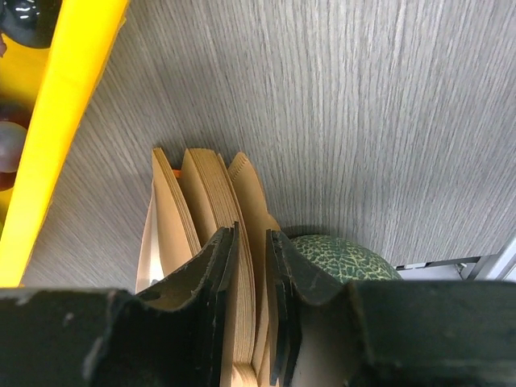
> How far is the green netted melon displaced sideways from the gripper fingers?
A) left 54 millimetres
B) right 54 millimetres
B)
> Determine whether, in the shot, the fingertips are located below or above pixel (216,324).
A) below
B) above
B)
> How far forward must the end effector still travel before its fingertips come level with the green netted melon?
10 millimetres
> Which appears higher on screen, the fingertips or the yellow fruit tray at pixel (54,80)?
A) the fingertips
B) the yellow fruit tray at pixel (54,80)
B)
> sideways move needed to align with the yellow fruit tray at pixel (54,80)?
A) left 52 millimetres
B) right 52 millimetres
A)
